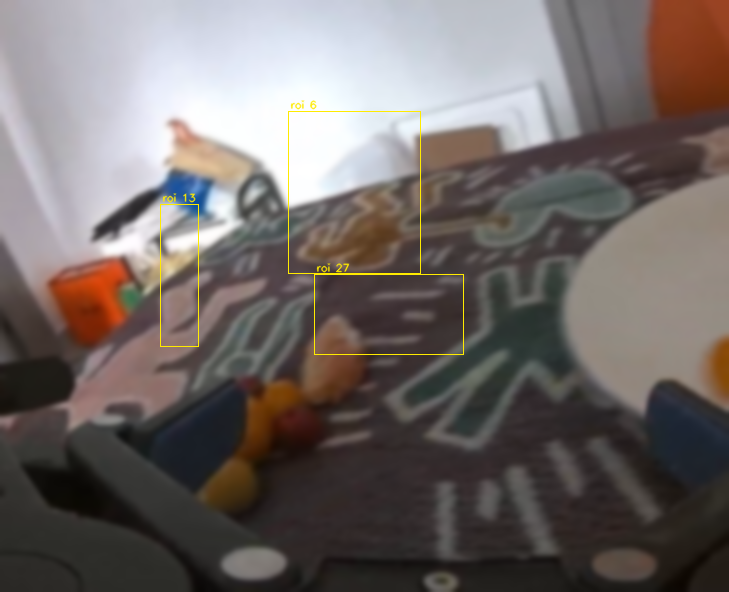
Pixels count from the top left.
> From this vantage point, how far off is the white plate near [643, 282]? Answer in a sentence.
The white plate near [643, 282] sits about 0.28 m away.
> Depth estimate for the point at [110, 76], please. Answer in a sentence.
I'd say 2.11 m.
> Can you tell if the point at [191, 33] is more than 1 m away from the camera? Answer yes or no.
Yes
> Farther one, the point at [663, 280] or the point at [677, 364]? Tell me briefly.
Looks like the point at [663, 280].
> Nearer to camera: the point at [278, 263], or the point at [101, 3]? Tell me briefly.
The point at [278, 263], it seems.
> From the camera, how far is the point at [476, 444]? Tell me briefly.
0.27 m, roughly.
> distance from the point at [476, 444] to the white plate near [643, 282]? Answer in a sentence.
That's roughly 0.11 m.
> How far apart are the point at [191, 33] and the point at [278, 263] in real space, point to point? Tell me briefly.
Close to 1.68 m.
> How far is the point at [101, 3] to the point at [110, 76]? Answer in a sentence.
That's roughly 0.28 m.
